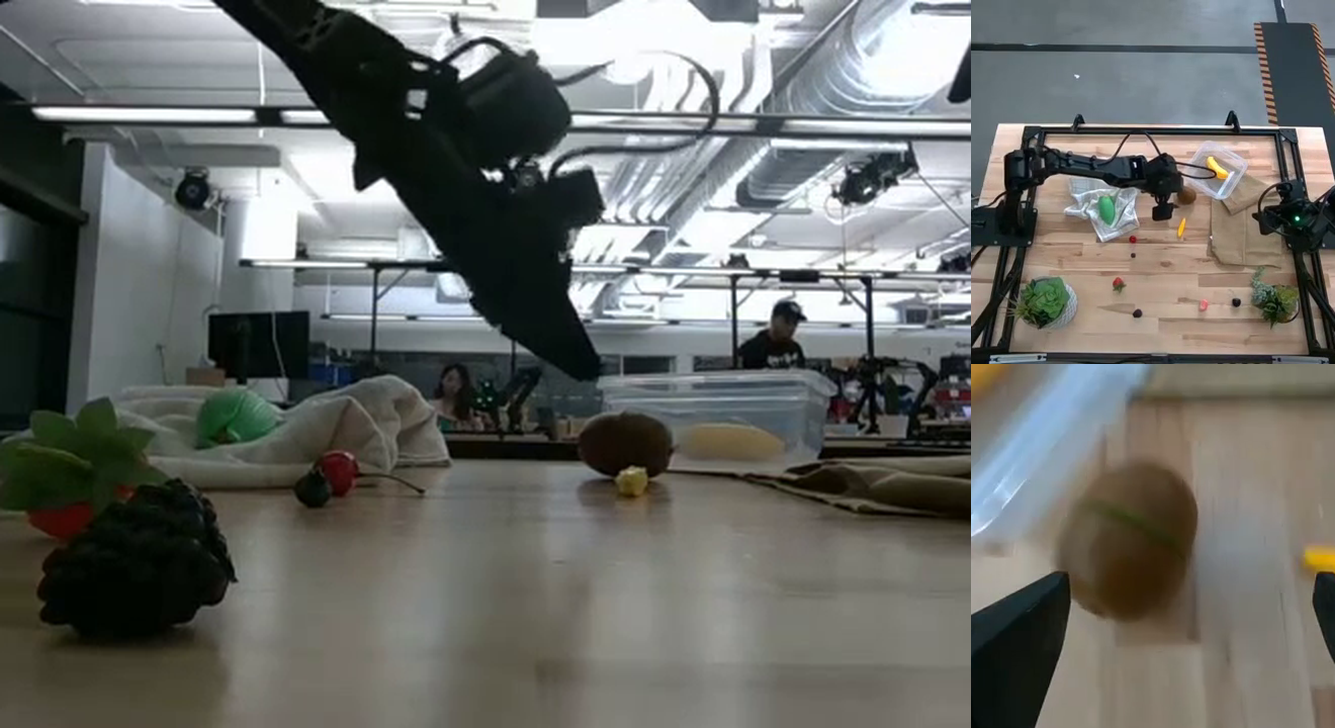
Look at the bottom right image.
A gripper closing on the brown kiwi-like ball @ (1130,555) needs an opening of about 5 centimetres.
